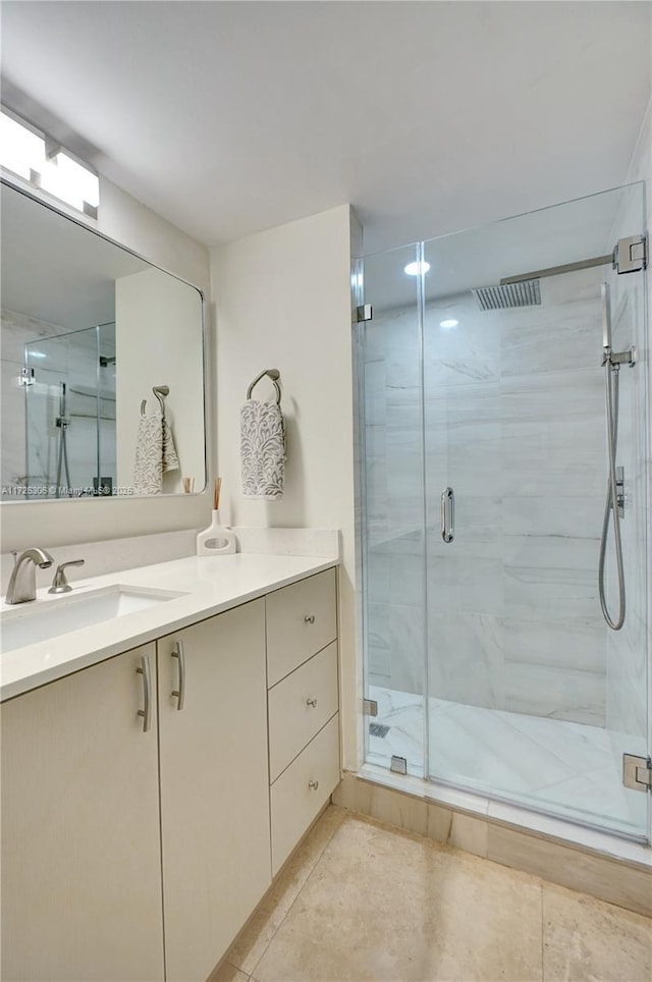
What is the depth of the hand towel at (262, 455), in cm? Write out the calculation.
Edge pixels: (261, 401), (264, 499)
Real size ≈ 37.4 cm
Size in the image = sqrt((264 - 261)^2 + (499 - 401)^2) = 98 px
Focal length ≈ 440 px
Distance = focal length * real size / size in the image = 440 * 37.4 / 98 = 167.9 cm
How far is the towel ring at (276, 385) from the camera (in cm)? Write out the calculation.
Edge pixels: (276, 369), (276, 404)
Real size ≈ 14.1 cm
Size in the image = 404 - 369 = 35 px
Distance = focal length * real size / size in the image = 440 * 14.1 / 35 = 177.3 cm
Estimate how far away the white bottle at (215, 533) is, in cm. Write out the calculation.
Edge pixels: (216, 509), (216, 555)
Real size ≈ 18.8 cm
Size in the image = 555 - 509 = 46 px
Distance = focal length * real size / size in the image = 440 * 18.8 / 46 = 179.8 cm
